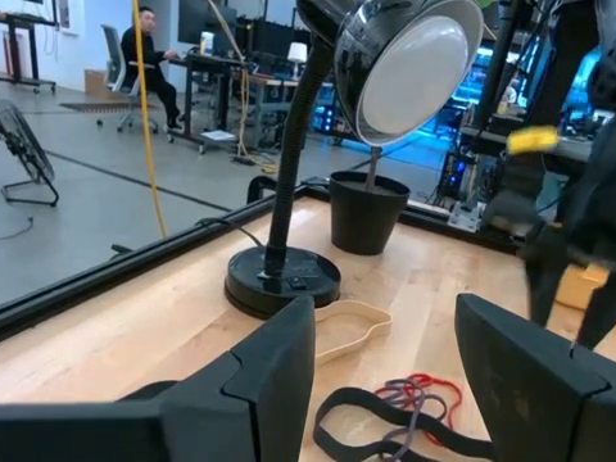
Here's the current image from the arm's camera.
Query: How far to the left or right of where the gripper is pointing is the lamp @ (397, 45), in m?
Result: Probably 0.025 m right.
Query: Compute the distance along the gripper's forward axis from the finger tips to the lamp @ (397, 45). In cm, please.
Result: I'd say 21.3 cm.
